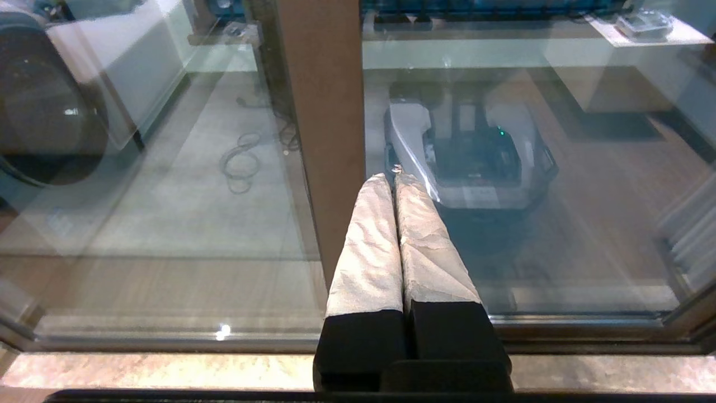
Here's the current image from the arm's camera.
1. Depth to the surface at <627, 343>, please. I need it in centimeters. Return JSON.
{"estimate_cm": 65.6}
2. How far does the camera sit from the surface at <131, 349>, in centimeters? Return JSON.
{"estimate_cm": 67.4}
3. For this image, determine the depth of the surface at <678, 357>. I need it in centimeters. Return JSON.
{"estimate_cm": 63.8}
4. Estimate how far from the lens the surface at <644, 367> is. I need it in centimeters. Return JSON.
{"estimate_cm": 63.2}
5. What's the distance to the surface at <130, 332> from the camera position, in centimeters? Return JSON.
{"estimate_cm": 67.0}
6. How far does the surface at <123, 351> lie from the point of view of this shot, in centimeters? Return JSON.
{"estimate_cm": 67.4}
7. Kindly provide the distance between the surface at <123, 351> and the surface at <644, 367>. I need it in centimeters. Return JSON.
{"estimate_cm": 93.6}
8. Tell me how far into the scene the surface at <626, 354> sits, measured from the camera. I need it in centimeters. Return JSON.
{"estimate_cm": 64.8}
